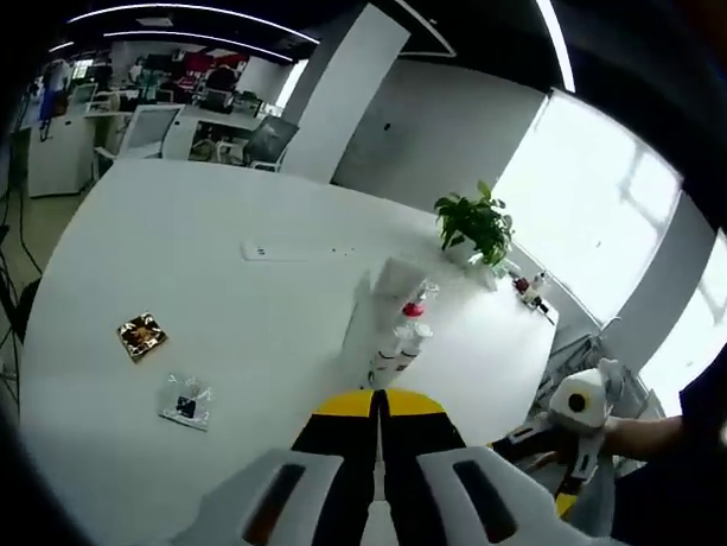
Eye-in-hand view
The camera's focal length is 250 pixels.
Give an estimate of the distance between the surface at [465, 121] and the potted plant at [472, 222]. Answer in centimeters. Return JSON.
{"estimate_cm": 221.1}
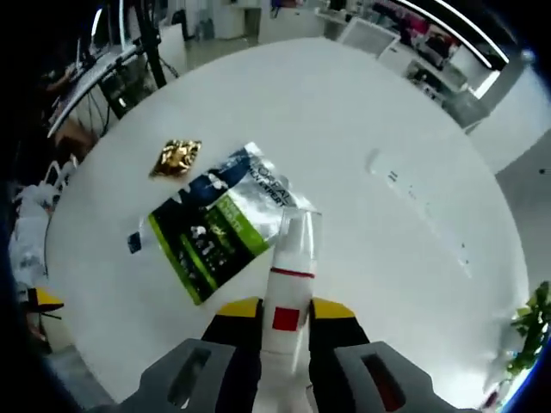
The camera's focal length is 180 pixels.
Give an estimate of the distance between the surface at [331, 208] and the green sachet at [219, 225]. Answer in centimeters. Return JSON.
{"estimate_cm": 12.4}
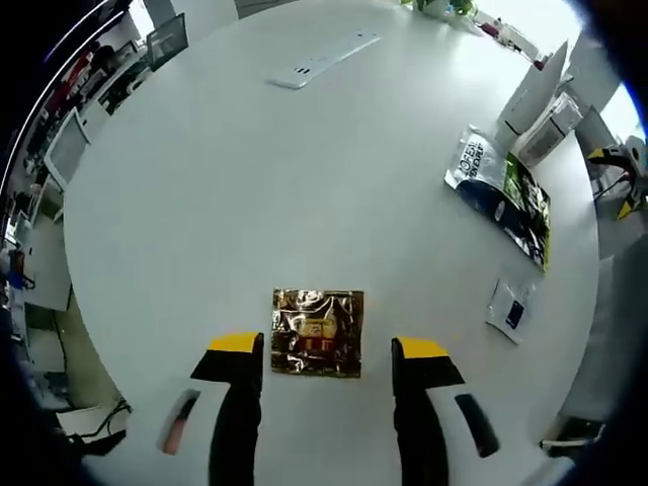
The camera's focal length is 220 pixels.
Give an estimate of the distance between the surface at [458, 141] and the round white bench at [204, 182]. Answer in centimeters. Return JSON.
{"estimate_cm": 26.3}
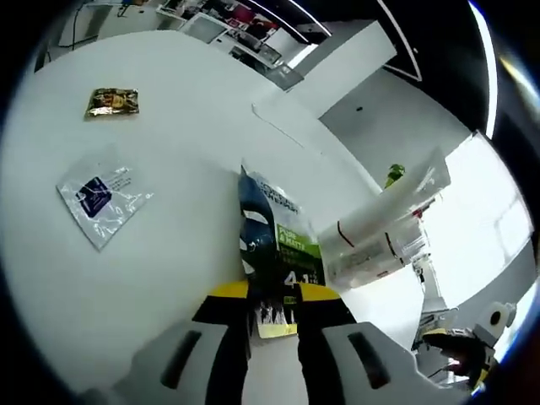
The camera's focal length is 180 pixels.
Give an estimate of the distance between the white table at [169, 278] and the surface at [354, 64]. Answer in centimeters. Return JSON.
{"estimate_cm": 310.1}
